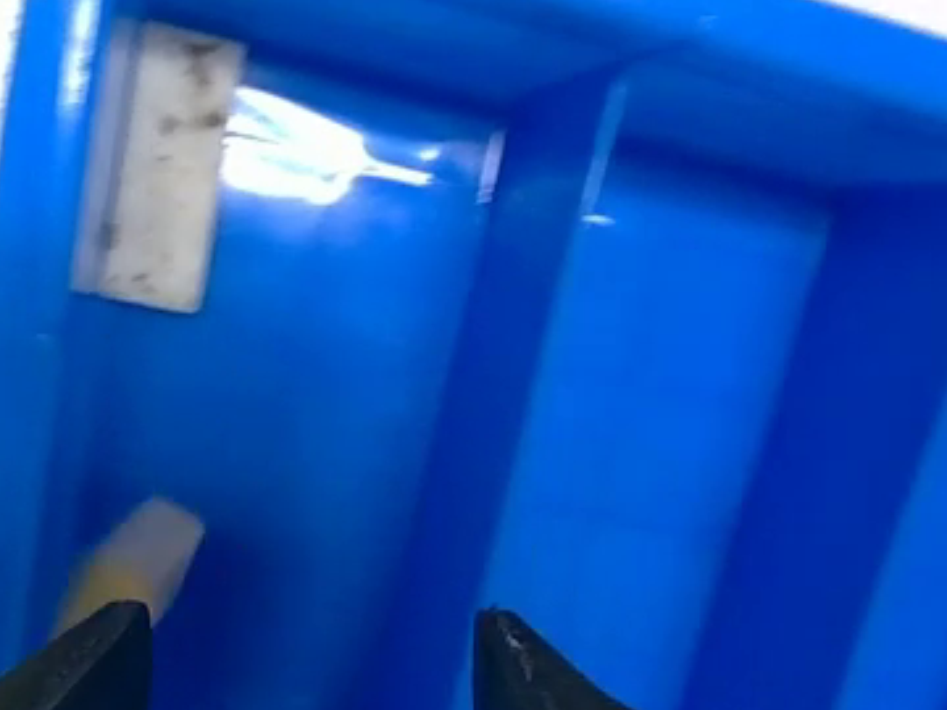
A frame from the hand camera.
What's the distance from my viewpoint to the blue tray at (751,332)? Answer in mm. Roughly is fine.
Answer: 247 mm
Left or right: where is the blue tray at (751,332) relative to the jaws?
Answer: Right
